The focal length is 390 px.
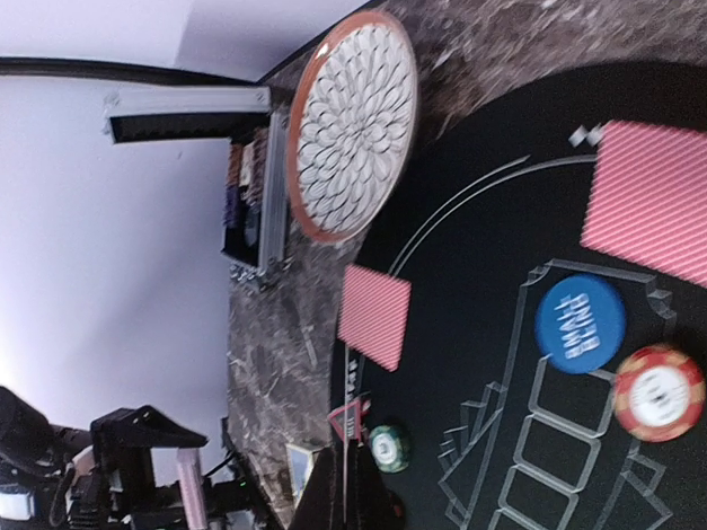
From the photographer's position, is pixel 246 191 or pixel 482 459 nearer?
pixel 482 459

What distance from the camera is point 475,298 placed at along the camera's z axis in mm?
233

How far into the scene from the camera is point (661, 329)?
0.135 metres

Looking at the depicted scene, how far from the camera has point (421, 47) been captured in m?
0.275

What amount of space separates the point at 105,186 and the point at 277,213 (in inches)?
15.75

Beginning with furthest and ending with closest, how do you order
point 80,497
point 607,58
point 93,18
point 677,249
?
1. point 93,18
2. point 80,497
3. point 607,58
4. point 677,249

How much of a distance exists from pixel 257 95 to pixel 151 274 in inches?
17.03

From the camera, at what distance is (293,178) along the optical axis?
1.289 ft

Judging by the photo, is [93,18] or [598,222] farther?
[93,18]

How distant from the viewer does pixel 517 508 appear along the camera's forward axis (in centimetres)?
19.0

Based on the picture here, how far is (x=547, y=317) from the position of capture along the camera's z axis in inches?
7.30

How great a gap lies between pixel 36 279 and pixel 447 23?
0.766 metres

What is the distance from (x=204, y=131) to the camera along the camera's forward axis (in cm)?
58.4

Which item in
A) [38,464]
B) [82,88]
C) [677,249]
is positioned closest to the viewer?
[677,249]

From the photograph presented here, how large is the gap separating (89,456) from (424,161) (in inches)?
14.56

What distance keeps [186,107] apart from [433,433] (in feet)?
1.378

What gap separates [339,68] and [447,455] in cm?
35.0

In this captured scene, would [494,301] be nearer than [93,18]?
Yes

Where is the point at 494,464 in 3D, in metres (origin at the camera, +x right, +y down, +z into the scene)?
(0.089, 0.125, 0.210)

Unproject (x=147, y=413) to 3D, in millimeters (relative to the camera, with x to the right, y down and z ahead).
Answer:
(-190, 138, 305)

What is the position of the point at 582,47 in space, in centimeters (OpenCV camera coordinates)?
(12.7, -11.9, 16.4)

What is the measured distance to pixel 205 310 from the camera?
75.3 centimetres

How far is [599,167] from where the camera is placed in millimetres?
163
